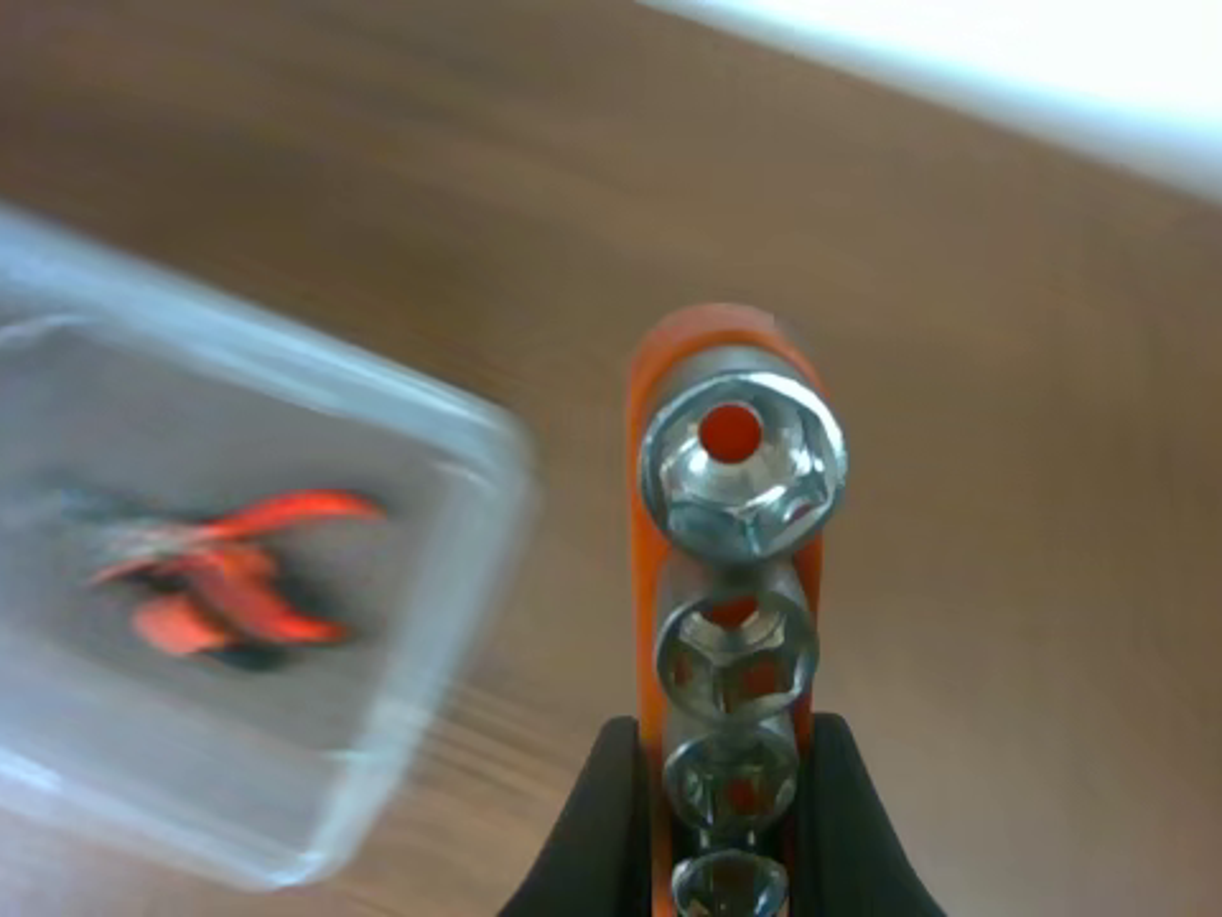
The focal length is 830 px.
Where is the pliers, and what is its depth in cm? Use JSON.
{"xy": [217, 612], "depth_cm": 39.5}
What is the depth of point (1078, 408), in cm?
42.5
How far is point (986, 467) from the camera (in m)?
0.418
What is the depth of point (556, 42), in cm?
46.5
